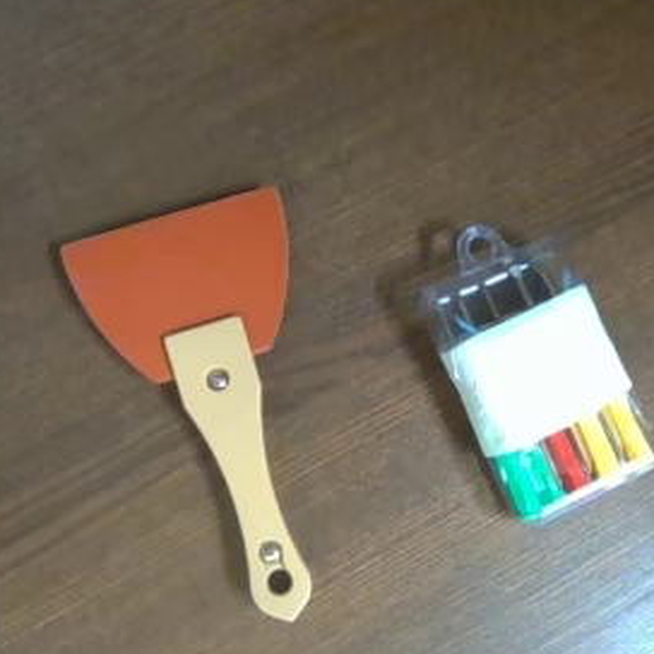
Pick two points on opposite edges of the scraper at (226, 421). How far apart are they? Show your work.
Real span: about 18.0 cm
Edges: (168, 217), (283, 619)
Span in pixels = sqrt((283 - 168)^2 + (619 - 217)^2) = 418 px
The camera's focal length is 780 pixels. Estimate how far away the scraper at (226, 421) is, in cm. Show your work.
Depth = focal length * real span / span in pixels = 780 * 18.0 / 418 = 33.6 cm
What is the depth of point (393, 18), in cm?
38.2
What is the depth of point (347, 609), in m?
0.338
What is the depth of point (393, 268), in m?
0.362
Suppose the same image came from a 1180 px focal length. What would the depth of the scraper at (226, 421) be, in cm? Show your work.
Depth = focal length * real span / span in pixels = 1180 * 18.0 / 418 = 50.8 cm
